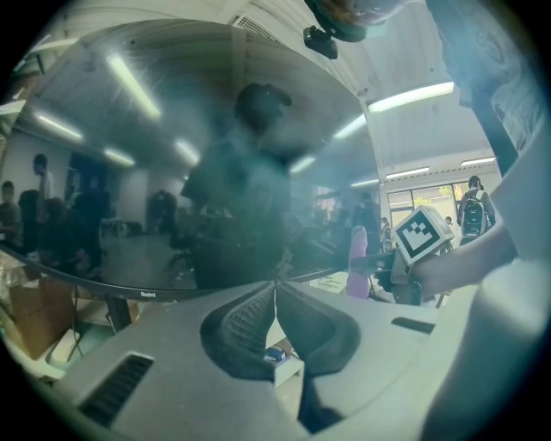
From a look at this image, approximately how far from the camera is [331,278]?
1.24 meters

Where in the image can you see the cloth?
(357, 285)

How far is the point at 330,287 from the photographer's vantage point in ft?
3.41
